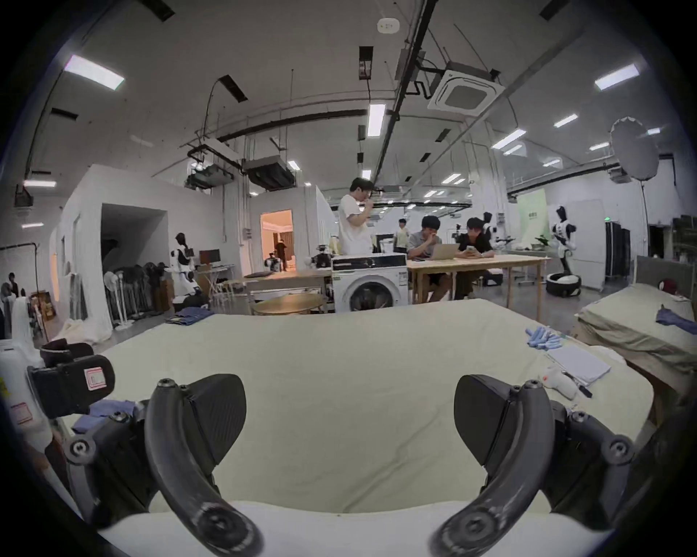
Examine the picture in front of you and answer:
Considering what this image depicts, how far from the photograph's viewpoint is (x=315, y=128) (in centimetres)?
586.1

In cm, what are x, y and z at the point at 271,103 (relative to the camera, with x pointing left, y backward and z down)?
(210.9, -407.5, -481.4)

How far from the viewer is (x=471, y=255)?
6.401 feet

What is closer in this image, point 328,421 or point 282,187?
point 328,421

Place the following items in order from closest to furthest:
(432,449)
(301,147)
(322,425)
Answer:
(432,449) < (322,425) < (301,147)

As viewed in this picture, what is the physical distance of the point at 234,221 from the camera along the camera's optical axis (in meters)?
5.540

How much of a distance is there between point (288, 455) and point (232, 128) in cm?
747.3

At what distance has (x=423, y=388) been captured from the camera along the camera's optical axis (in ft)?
1.400

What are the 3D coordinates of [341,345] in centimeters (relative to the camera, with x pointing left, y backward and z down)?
(2.6, -71.4, 23.8)

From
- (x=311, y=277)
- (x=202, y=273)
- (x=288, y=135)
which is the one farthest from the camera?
(x=288, y=135)

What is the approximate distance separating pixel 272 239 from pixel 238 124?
4066 millimetres

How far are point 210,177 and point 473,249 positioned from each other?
6.251 m

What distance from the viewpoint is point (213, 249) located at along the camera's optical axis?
5.229 meters

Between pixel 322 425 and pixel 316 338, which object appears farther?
pixel 316 338

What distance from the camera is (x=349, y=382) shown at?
0.487m

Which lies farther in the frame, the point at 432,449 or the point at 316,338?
the point at 316,338

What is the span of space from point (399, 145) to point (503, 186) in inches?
177.30

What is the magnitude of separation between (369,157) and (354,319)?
9.260m

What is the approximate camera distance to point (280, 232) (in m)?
6.746

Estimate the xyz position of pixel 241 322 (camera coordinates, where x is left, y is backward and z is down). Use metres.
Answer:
(0.583, -1.016, 0.240)

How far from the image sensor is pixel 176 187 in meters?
3.696

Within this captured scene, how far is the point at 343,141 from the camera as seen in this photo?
6949mm

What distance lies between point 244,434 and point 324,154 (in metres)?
9.411
